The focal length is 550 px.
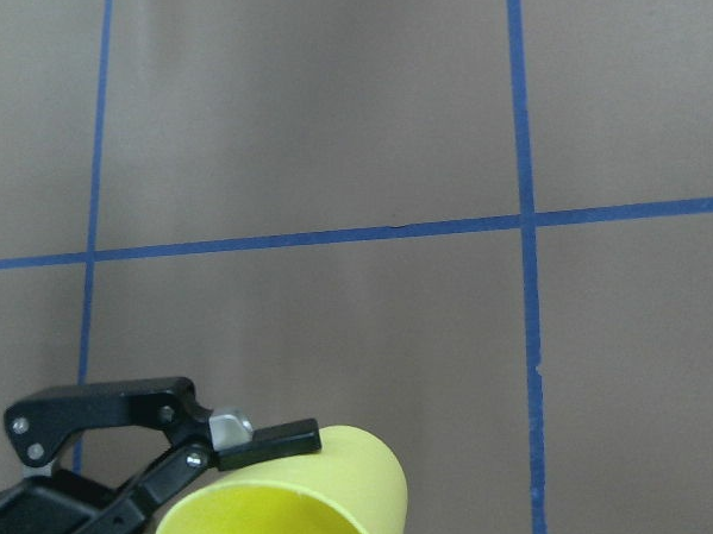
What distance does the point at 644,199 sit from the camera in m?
0.366

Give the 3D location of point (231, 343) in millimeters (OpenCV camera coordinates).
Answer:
(-105, 64, 460)

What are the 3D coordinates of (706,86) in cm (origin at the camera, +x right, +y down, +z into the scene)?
(23.1, -12.0, 36.2)

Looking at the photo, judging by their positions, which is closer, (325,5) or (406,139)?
(406,139)

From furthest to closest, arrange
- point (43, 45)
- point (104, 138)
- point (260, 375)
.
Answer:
1. point (43, 45)
2. point (104, 138)
3. point (260, 375)

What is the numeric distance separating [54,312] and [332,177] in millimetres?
309

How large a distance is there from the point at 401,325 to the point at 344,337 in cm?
4.7

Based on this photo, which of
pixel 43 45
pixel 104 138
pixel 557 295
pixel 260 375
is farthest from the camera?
pixel 43 45

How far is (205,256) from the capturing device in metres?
0.480

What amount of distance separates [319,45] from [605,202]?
264mm

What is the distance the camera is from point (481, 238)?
15.75 inches

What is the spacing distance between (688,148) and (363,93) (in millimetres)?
238

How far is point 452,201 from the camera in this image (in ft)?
1.347

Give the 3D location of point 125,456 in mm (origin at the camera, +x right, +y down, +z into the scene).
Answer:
(-203, 167, 482)

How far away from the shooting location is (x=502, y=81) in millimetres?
409

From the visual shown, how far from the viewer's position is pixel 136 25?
0.542 meters

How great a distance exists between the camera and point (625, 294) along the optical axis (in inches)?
14.30

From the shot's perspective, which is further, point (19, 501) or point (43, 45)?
point (43, 45)

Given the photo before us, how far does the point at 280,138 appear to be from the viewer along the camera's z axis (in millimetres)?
468

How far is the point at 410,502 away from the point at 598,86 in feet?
1.064

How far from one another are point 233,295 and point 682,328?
0.333m

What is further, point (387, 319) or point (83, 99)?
point (83, 99)

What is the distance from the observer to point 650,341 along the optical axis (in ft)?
1.164
